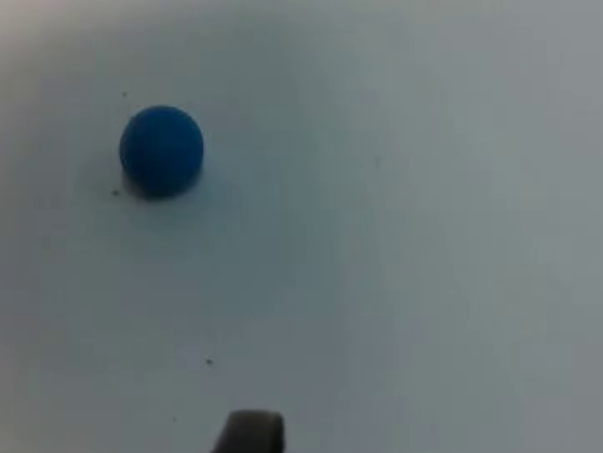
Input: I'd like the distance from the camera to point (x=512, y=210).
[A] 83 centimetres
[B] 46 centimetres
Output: B
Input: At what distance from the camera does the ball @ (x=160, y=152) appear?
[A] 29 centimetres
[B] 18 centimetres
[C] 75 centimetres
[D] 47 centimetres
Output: D
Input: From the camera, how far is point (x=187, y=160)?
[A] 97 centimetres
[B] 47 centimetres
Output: B
